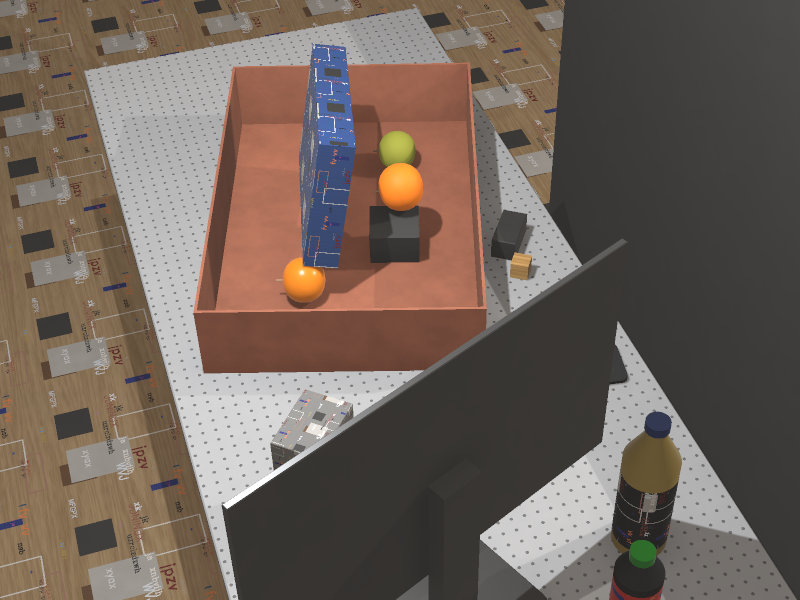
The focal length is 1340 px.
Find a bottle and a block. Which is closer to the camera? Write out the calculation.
Bottle: pixel (647, 486), depth ≈ 156.1 cm
Block: pixel (508, 234), depth ≈ 205.6 cm
Comparison: 156.1 < 205.6
Closer to the camera: bottle
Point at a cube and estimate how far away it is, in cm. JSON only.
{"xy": [520, 266], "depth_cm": 201.7}
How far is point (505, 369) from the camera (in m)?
1.380
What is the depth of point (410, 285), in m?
2.025
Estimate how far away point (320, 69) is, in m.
2.016
